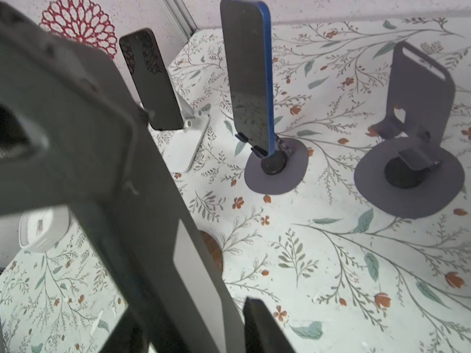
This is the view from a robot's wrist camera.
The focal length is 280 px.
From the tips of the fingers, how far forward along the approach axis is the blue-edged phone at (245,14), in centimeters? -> 20.2 centimeters
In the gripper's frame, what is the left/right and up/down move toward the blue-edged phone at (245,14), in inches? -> right: 1.6 inches and up: 3.2 inches
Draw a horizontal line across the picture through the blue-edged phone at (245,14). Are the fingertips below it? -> yes
